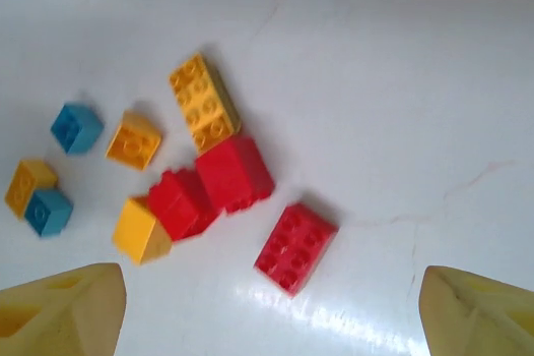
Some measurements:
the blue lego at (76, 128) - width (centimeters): 4
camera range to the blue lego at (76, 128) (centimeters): 34
